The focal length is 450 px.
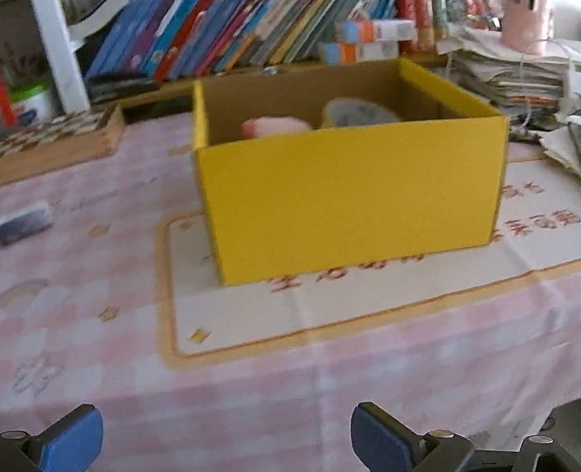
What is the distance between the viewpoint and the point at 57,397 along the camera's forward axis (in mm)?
268

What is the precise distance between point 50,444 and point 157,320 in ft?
0.84

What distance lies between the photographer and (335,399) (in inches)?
11.82

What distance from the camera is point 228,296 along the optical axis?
34.6 centimetres

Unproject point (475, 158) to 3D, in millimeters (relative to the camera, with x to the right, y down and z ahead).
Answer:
(142, -62, 327)

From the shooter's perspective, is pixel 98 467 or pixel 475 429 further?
pixel 475 429

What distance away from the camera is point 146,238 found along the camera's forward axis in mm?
425

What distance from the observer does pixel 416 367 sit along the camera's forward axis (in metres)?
0.30

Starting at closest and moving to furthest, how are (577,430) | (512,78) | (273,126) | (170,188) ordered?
(273,126)
(170,188)
(512,78)
(577,430)

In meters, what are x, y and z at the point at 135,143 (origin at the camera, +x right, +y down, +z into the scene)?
(-0.229, -0.144, 0.657)

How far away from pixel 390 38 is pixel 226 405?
2.445ft

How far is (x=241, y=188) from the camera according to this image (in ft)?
1.01

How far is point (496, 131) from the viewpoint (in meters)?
0.32

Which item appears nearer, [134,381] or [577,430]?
[134,381]

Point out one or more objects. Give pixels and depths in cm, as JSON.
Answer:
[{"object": "yellow box", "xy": [349, 196], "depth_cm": 32.8}]

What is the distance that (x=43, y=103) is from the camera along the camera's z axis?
2.476ft

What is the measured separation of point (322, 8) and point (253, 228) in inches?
25.18

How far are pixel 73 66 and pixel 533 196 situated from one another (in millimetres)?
702
